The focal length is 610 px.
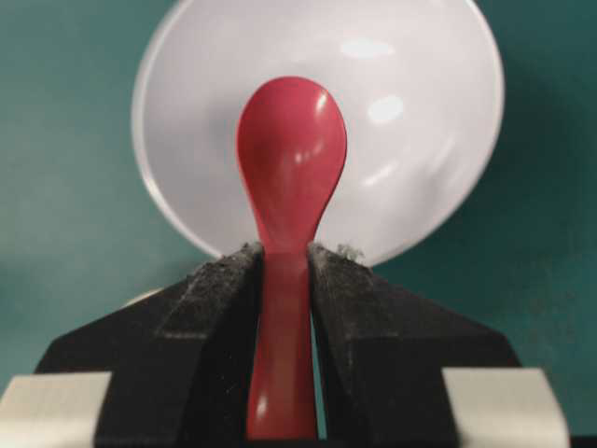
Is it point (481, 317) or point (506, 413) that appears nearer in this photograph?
point (506, 413)

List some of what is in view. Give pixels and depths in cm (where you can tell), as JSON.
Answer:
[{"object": "spoon", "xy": [291, 150]}, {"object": "bowl", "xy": [420, 140], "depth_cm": 28.9}]

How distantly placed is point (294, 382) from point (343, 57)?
0.205 m

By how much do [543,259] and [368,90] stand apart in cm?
11.8

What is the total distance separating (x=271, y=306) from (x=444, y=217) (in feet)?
0.345

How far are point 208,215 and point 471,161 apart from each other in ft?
0.378

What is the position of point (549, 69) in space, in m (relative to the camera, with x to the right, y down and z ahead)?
(0.129, -0.082, 0.306)

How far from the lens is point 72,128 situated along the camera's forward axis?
0.340m

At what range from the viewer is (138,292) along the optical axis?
312mm

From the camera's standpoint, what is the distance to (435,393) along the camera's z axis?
0.255ft

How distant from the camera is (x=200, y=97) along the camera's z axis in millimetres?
291

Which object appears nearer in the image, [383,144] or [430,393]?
[430,393]

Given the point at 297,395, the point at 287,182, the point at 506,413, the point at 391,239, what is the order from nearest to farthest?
the point at 506,413 → the point at 297,395 → the point at 287,182 → the point at 391,239

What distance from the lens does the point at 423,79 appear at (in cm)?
29.2

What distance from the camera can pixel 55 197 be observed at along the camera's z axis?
0.332m

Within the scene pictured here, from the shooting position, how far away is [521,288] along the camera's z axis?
28.4cm

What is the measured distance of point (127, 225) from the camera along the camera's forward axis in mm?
321

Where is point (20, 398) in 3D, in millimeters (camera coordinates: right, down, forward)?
(-34, 21, 76)
